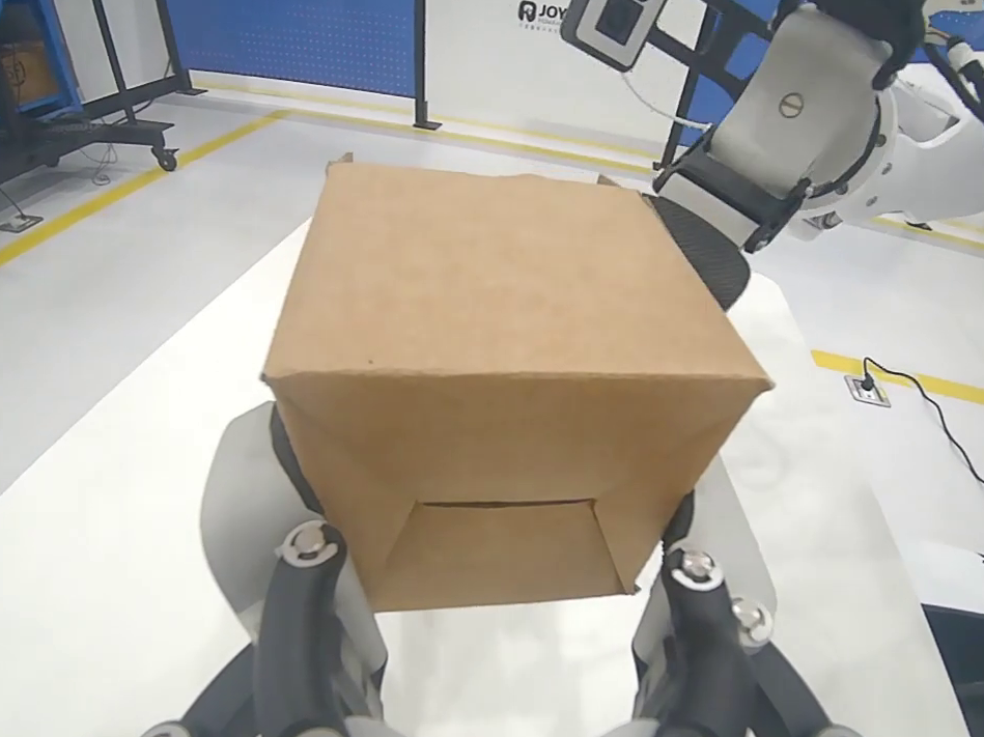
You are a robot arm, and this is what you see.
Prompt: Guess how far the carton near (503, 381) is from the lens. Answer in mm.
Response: It's 75 millimeters away.

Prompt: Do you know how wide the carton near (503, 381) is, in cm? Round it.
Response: It's about 8 centimeters across.

